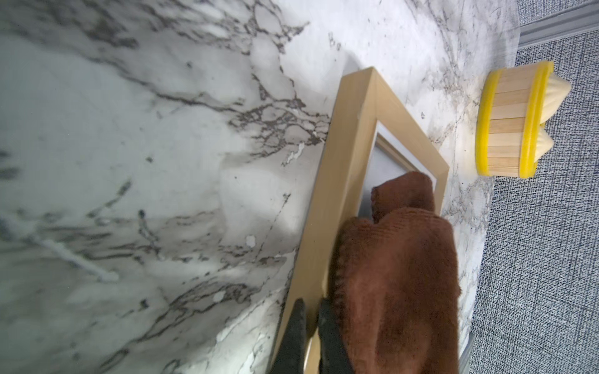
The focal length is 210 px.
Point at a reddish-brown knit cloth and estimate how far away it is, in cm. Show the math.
Location: (396, 290)
Edges: (335, 273), (457, 273)
Size in pixels = 457 - 335 = 122 px
True size ≈ 5.7 cm
Depth = focal length · true size / size in pixels = 210 · 5.7 / 122 = 9.8 cm
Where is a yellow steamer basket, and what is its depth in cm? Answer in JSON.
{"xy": [512, 99], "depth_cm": 30.5}
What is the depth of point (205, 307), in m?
0.088
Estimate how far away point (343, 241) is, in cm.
9.8
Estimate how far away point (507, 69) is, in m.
0.327
